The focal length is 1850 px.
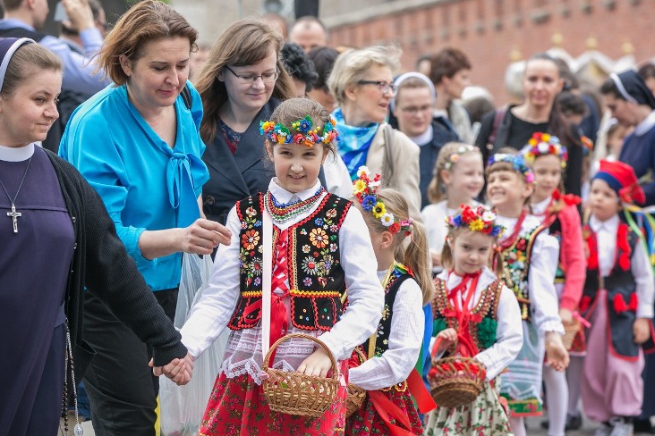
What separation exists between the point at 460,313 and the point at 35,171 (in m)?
3.72

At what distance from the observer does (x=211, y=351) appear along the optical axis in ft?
25.6

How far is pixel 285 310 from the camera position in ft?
22.8

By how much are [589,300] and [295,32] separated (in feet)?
10.8

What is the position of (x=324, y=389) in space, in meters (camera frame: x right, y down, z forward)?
(-0.01, 0.61, 6.54)

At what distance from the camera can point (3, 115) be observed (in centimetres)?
607

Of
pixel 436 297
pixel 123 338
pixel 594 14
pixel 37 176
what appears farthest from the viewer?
pixel 594 14

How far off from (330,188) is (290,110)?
1.48 metres

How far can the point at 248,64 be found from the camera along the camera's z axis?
8.14m

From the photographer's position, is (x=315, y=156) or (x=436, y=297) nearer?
(x=315, y=156)

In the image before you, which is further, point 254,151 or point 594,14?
point 594,14

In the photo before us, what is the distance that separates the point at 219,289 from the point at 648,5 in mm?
32202

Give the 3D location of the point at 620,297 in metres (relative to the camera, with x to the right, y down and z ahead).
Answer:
(2.00, 0.54, 12.55)

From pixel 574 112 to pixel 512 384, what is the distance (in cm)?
475

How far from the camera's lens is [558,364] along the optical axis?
10155mm

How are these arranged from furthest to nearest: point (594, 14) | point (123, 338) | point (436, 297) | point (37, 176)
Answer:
point (594, 14), point (436, 297), point (123, 338), point (37, 176)

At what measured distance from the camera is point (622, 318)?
41.4ft

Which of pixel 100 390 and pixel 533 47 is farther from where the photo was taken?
pixel 533 47

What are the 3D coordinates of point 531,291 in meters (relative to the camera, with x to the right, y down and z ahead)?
(1.18, 0.43, 10.67)

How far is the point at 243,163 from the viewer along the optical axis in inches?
326

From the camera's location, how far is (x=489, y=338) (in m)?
9.40

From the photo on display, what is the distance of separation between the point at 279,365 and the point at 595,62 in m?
31.7

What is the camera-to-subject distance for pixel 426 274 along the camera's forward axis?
27.9 feet
